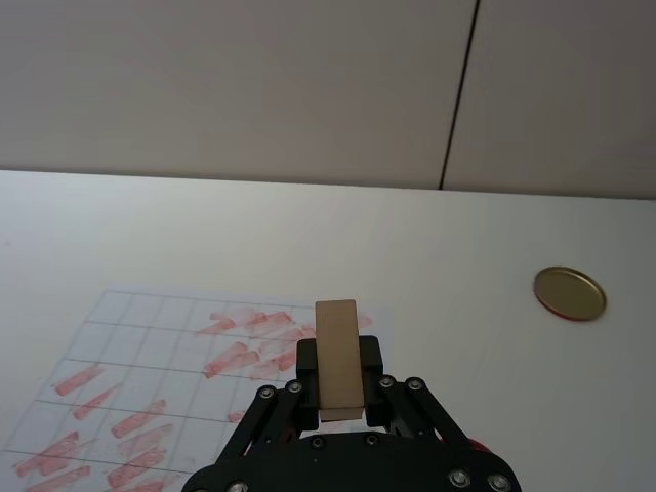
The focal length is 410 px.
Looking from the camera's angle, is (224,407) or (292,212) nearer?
(224,407)

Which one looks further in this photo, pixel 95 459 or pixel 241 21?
pixel 241 21

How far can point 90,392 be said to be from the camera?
1.105 feet

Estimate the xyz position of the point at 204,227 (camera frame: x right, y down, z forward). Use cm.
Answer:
(-14.0, -2.2, 46.5)

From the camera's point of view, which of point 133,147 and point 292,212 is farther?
point 133,147

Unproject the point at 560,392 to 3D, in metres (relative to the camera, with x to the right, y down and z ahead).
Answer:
(0.192, 0.120, 0.328)

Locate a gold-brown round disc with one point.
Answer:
(570,293)

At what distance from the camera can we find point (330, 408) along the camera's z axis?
15.4 cm

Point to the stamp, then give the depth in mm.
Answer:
(337,357), 164 mm

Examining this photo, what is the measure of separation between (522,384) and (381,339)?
0.12m

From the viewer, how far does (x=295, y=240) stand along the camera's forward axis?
44.9 centimetres

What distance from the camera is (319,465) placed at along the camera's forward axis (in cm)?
10.4

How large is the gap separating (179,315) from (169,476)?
142mm

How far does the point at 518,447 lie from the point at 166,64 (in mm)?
490

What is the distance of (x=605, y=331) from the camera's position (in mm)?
365

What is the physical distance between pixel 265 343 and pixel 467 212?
27.5 cm

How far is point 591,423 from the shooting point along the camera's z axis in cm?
31.0

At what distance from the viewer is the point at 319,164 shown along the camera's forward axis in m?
0.50

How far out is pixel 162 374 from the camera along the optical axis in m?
0.35
